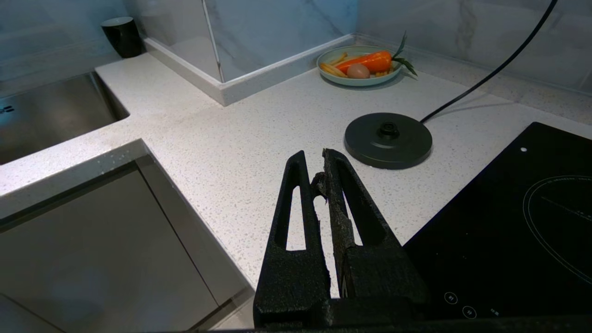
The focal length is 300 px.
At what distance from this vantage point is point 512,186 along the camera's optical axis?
402mm

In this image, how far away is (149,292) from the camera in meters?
0.82

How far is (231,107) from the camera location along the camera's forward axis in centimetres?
63.6

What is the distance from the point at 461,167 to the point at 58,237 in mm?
737

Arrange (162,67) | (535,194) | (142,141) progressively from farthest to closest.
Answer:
(162,67)
(142,141)
(535,194)

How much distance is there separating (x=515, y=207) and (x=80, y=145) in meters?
0.73

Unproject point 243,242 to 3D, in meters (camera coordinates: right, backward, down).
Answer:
(-0.068, -0.376, 0.094)

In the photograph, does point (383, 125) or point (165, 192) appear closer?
point (383, 125)

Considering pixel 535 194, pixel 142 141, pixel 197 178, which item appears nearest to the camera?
pixel 535 194

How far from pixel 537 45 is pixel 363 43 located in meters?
0.38

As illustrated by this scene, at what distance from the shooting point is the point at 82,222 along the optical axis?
590 millimetres

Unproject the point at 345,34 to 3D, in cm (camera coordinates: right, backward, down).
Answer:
(12.9, -79.9, -36.0)

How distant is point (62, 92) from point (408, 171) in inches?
38.34

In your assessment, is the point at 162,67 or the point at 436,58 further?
the point at 162,67

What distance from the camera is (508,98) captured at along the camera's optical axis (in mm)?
577

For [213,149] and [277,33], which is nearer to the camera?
[213,149]

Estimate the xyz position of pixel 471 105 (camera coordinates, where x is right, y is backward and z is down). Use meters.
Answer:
(0.335, -0.572, -0.121)

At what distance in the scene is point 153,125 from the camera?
0.60 m

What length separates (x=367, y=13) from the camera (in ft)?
2.51

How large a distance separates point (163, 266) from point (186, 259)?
0.212 ft

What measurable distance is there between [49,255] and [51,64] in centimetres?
59.5

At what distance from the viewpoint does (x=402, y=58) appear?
0.72 m

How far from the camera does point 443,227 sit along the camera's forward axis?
0.36 metres
